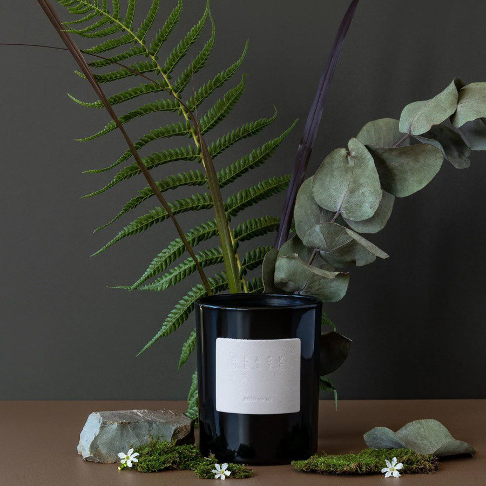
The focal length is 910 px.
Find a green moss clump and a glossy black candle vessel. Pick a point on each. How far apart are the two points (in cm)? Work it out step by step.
Green moss clump: pixel (369, 463), depth ≈ 53.2 cm
Glossy black candle vessel: pixel (258, 376), depth ≈ 53.3 cm
Offset in the image plane ≈ 8.2 cm
Depth offset = 53.3 − 53.2 = 0.1 cm
Total distance = √(offset in the image plane² + depth offset²) = √(8.2² + 0.1²) = 8.2 cm
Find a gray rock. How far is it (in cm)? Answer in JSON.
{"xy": [130, 431], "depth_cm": 56.2}
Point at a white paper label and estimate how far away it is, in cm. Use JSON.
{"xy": [257, 376], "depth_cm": 53.3}
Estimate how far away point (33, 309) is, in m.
0.73
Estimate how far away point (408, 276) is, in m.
0.73
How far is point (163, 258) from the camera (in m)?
0.65
